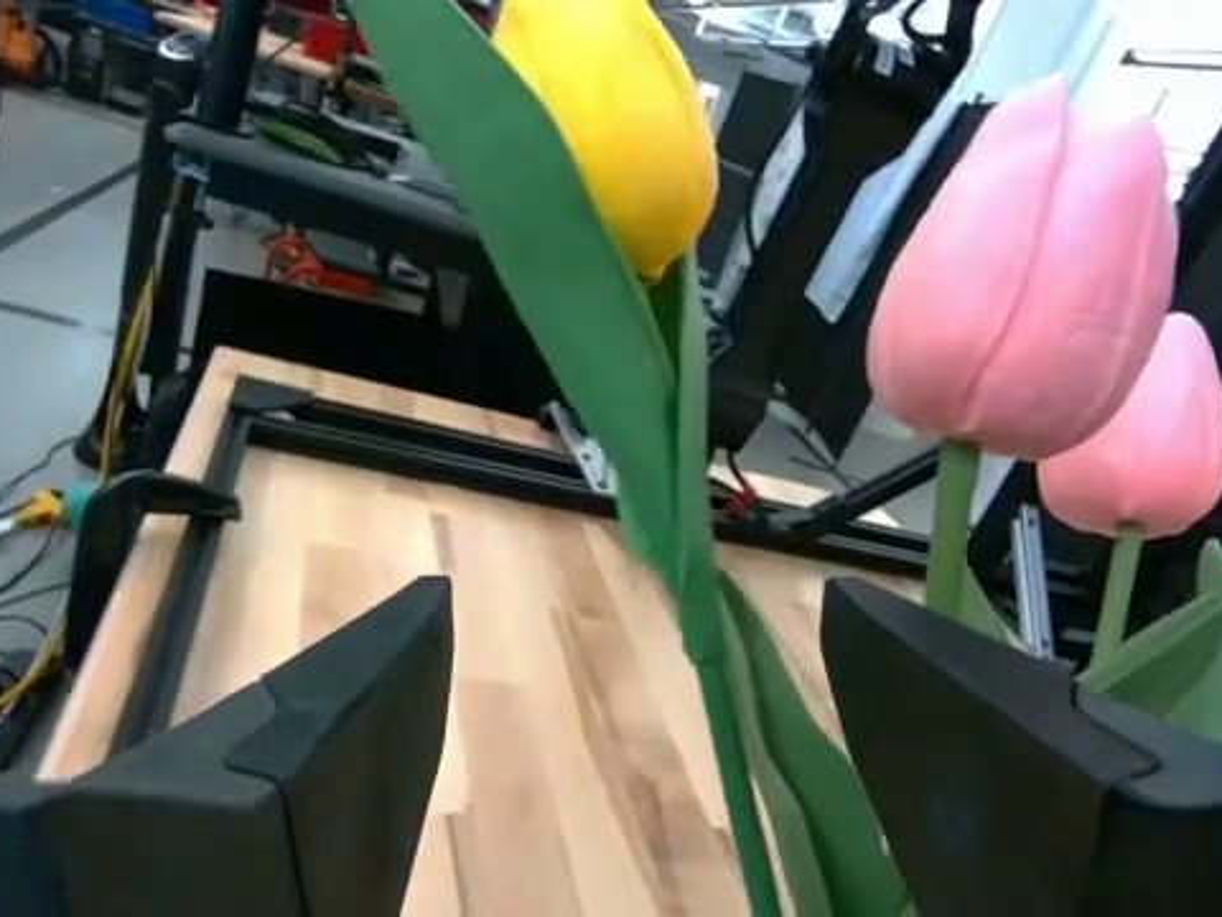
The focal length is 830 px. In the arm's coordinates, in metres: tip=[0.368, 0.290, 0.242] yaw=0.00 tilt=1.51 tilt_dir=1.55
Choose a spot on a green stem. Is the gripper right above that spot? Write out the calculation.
Green stem: at (1129, 538)
Where the gripper would land: below the picture
Gap right in the picture ≈ 0.106 m
Gap up in the picture ≈ 0.055 m
Picture right, in the arm's axes = (cos(yaw), sin(yaw)) = (cos(0.00), sin(0.00)) = (1.000, 0.000)
Picture up, in the arm's axes = (-sin(yaw), cos(yaw)) = (0.000, 1.000)
Move = gap right · picture right + gap up · picture up = 0.106 · (1.000, 0.000) + 0.055 · (0.000, 1.000) = (0.106, 0.055) m
Target = tip + move = (0.368, 0.290) + (0.106, 0.055) = (0.474, 0.345) m
Length of the move = √(0.106² + 0.055²) = 0.119 m
Lined up (within 0.02 m)? 0.119 ≥ 0.02, so no
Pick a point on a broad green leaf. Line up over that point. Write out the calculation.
Broad green leaf: at (1190, 671)
Where the gripper would land: below the picture
Gap right in the picture ≈ 0.097 m
Gap up in the picture ≈ 0.019 m
Picture right, in the arm's axes = (cos(yaw), sin(yaw)) = (cos(0.00), sin(0.00)) = (1.000, 0.000)
Picture up, in the arm's axes = (-sin(yaw), cos(yaw)) = (0.000, 1.000)
Move = gap right · picture right + gap up · picture up = 0.097 · (1.000, 0.000) + 0.019 · (0.000, 1.000) = (0.097, 0.019) m
Target = tip + move = (0.368, 0.290) + (0.097, 0.019) = (0.465, 0.309) m
Length of the move = √(0.097² + 0.019²) = 0.099 m
Lined up before the move (within 0.02 m)? 0.099 ≥ 0.02, so no
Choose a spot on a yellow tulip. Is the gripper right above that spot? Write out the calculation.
Yellow tulip: at (591, 52)
Where the gripper would land: below the picture
Gap right in the picture ≈ -0.026 m
Gap up in the picture ≈ 0.025 m
Picture right, in the arm's axes = (cos(yaw), sin(yaw)) = (cos(0.00), sin(0.00)) = (1.000, 0.000)
Picture up, in the arm's axes = (-sin(yaw), cos(yaw)) = (0.000, 1.000)
Move = gap right · picture right + gap up · picture up = -0.026 · (1.000, 0.000) + 0.025 · (0.000, 1.000) = (-0.026, 0.025) m
Target = tip + move = (0.368, 0.290) + (-0.026, 0.025) = (0.342, 0.315) m
Length of the move = √((-0.026)² + 0.025²) = 0.036 m
Lined up (within 0.02 m)? 0.036 ≥ 0.02, so no
